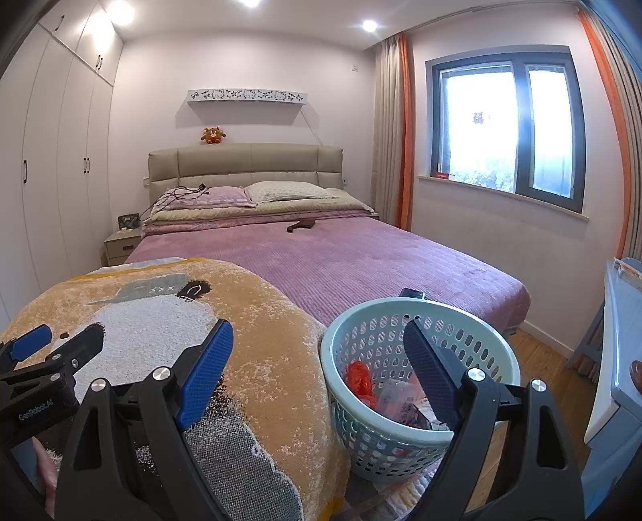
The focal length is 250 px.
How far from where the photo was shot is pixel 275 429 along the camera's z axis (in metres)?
0.16

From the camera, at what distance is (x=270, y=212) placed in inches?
65.36

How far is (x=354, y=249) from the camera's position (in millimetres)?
1192

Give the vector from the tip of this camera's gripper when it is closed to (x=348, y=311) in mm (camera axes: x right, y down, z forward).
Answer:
(39, 37, 224)

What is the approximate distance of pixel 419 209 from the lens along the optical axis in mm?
2241

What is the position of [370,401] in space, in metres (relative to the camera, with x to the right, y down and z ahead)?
(0.076, 0.217, 0.330)

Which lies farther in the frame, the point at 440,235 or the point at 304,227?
the point at 440,235

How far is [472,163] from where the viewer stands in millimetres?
1715

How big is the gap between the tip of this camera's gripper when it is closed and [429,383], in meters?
0.06

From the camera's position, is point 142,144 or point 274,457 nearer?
point 274,457

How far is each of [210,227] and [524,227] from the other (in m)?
2.13

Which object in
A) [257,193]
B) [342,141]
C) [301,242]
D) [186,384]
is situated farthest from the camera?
[342,141]

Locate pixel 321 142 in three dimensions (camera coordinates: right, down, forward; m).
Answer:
(0.006, -1.253, 2.417)

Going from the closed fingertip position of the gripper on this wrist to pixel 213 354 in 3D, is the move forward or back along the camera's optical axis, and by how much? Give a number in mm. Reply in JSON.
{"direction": "back", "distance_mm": 39}

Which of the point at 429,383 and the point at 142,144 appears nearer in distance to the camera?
the point at 429,383

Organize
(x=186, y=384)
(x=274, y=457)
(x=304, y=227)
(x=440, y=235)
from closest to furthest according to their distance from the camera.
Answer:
(x=186, y=384)
(x=274, y=457)
(x=304, y=227)
(x=440, y=235)

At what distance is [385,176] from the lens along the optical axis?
2.43m

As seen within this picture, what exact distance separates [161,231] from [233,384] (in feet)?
4.95

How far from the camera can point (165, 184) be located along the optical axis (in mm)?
1750

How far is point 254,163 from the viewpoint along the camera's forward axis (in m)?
2.06

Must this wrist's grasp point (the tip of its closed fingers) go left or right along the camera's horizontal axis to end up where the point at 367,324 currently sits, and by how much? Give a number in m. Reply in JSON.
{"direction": "right", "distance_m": 0.072}

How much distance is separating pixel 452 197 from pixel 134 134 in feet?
9.75

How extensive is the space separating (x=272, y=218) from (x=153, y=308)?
141.1cm

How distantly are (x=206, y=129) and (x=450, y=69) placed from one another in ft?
7.89

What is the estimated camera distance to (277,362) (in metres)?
0.23

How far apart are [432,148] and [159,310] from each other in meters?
2.49

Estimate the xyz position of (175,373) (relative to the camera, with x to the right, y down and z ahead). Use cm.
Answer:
(-5.2, 4.0, 7.1)
